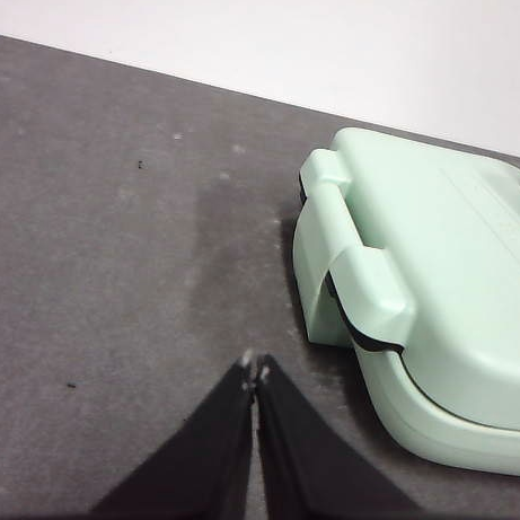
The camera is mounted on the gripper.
Tell me the distance from the viewpoint to the griddle cover at x=474, y=282. Use cm.
24.2
left or right for the griddle cover at x=474, y=282
right
